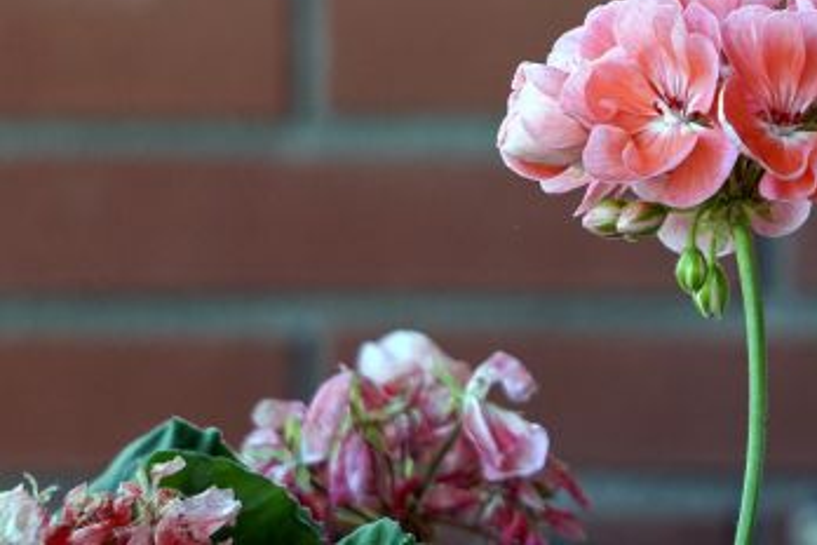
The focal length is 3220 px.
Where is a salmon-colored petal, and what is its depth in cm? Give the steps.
Location: (761, 132)
Edges: (721, 90), (799, 175)
Span in pixels = √((799 − 721)² + (175 − 90)²) = 115 px
Physical span ≈ 2.2 cm
Distance from the camera = focal length × physical span / span in pixels = 3220 × 2.2 / 115 = 61.6 cm
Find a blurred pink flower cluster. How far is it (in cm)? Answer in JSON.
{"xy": [733, 99], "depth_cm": 62.0}
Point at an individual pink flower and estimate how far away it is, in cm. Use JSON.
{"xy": [656, 109], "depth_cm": 62.4}
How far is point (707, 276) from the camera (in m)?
0.636
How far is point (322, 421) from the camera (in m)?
0.698
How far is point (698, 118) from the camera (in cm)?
62.1
